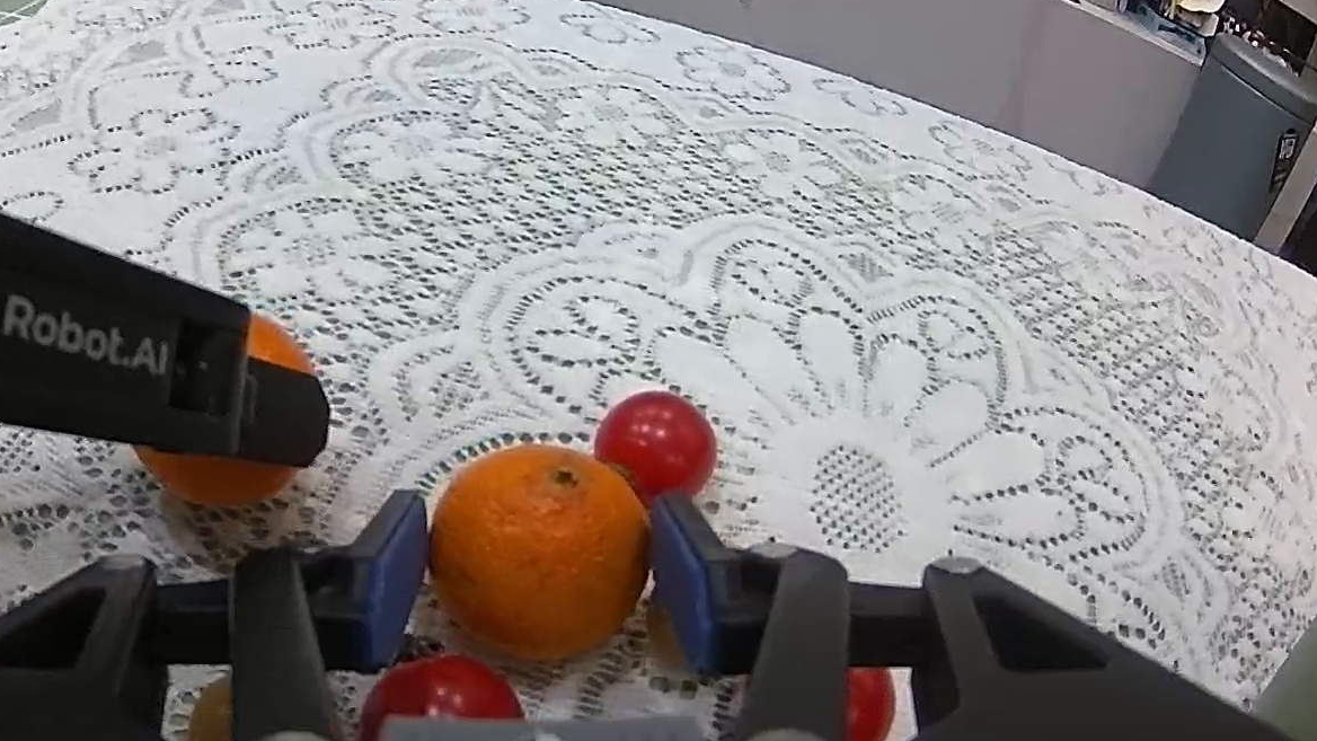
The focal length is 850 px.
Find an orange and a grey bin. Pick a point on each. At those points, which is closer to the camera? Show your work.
Orange: at (538, 540), depth ≈ 13.1 cm
Grey bin: at (1245, 118), depth ≈ 104.2 cm
Comparison: 13.1 < 104.2
Answer: orange
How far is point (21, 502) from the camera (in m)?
0.17
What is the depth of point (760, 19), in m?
1.52
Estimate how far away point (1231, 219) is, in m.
1.13
